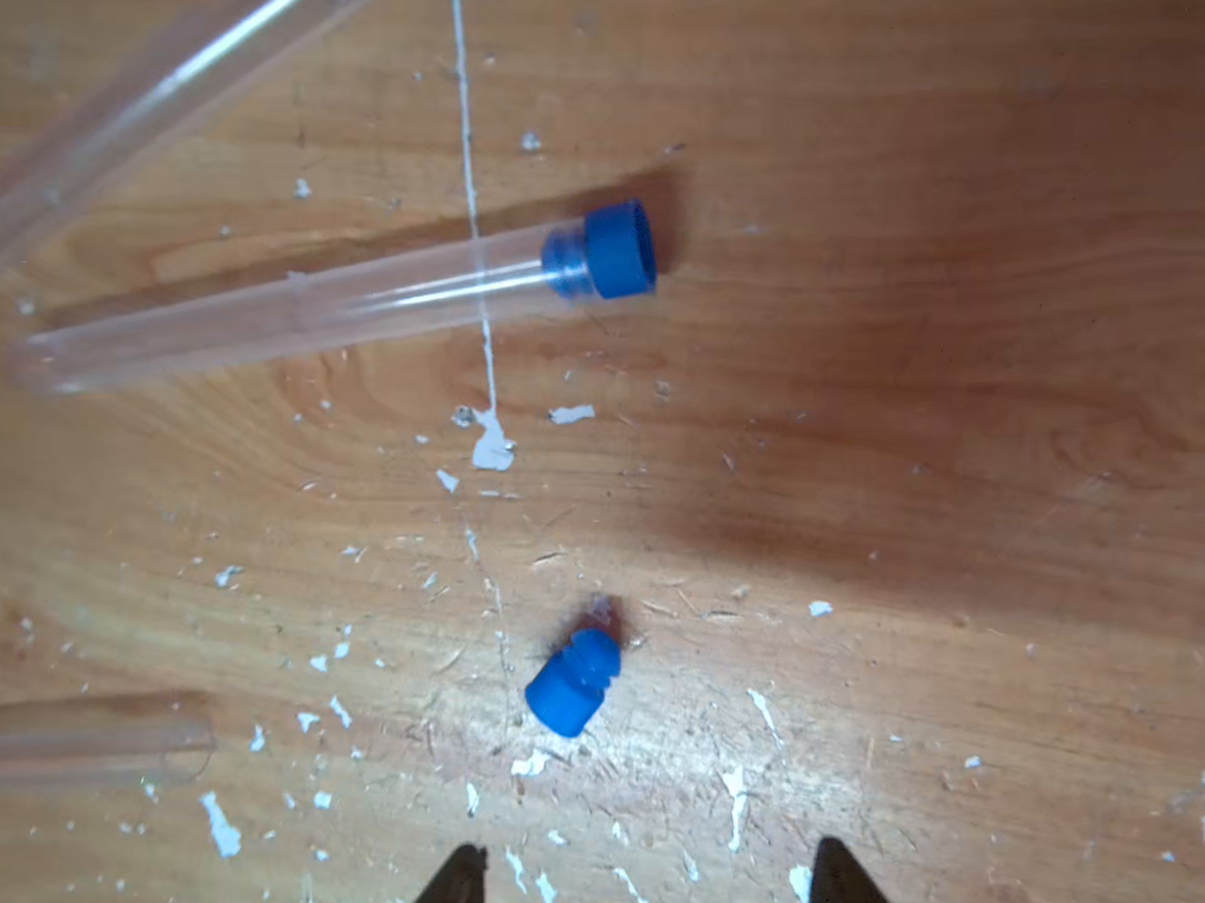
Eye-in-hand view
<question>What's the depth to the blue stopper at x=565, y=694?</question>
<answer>0.136 meters</answer>
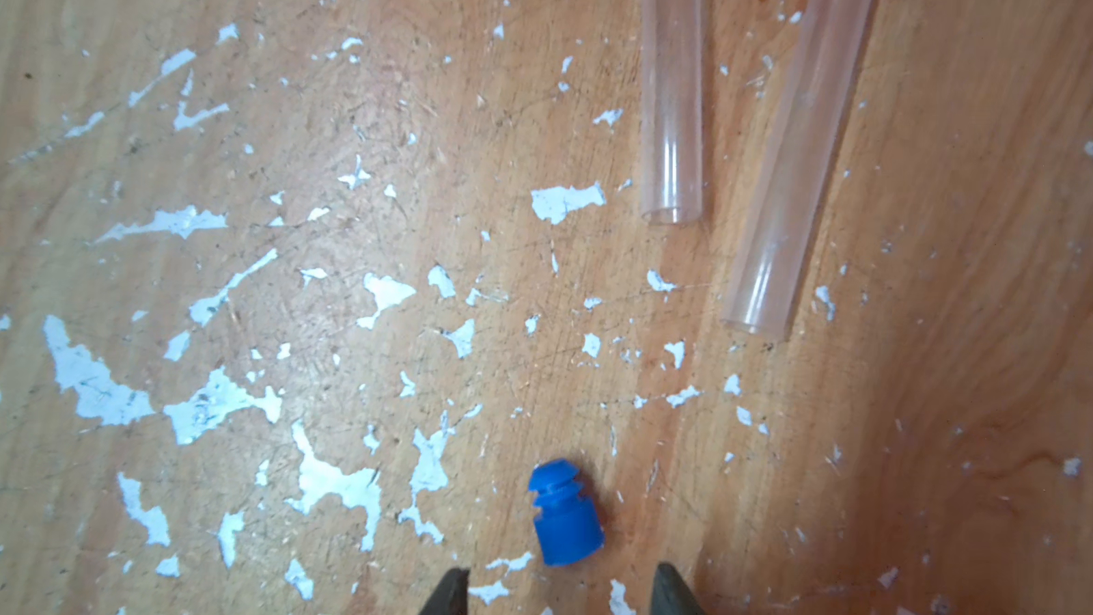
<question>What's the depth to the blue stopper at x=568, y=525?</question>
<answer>0.112 meters</answer>
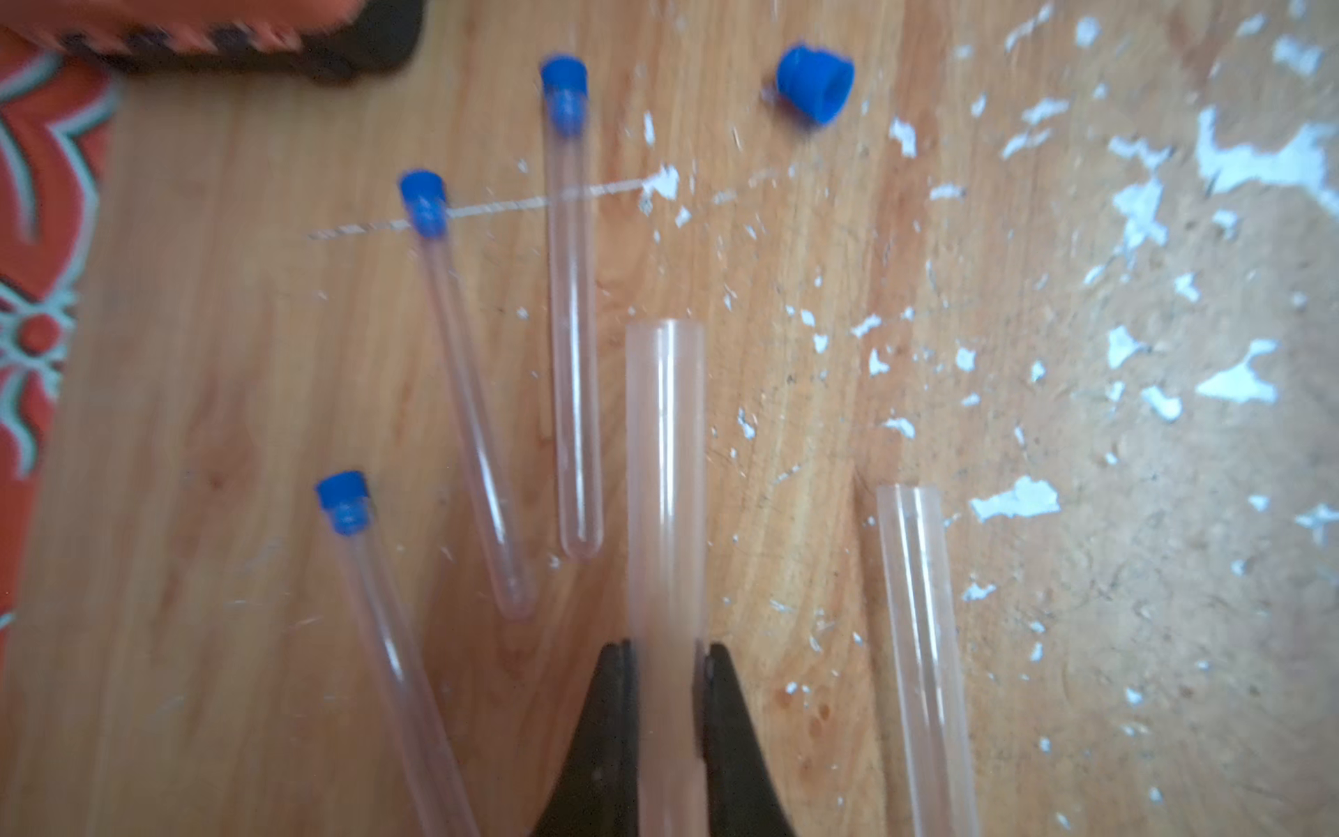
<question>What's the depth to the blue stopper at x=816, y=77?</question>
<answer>0.136 meters</answer>
